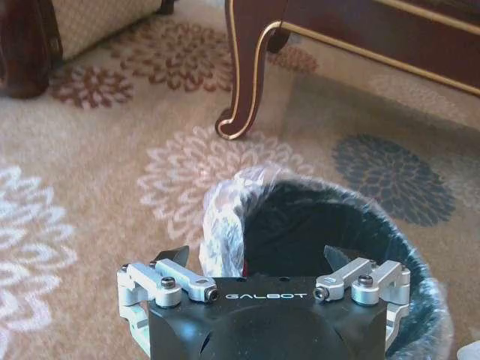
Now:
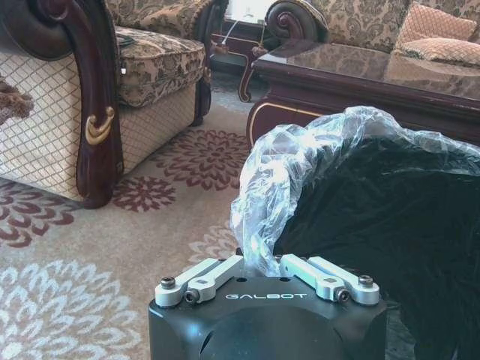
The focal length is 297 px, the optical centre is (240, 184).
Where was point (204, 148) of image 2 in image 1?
[173, 41]
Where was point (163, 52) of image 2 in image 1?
out of view
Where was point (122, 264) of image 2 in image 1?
[58, 168]
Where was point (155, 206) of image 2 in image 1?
[106, 103]
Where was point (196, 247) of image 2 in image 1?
[155, 155]
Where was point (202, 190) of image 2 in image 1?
[167, 90]
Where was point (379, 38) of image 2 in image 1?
out of view
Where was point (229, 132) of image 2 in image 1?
[206, 27]
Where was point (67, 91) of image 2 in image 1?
out of view
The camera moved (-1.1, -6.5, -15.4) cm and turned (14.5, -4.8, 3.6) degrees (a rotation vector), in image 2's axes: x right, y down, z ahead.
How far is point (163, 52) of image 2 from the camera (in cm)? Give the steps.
In image 1: out of view, so can't triangulate
Estimated depth ≈ 100.2 cm
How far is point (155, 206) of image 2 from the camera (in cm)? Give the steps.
In image 1: (106, 103)
Lens distortion: small
Corrected for the turn = (106, 103) rotated by (-14.5, 4.8, -3.6) degrees = (136, 189)
Shift in x = 136 - 155 = -19 px
Pixels from centre = 136 - 240 = -104 px
Depth = (focal length × move right - pixels from centre × move ahead) / shift = (297 × (-1.1) - (-104) × (-15.4)) / (-19) = (-326.7 - 1601.6) / (-19) = -1928.3 / (-19) = 101.5 cm
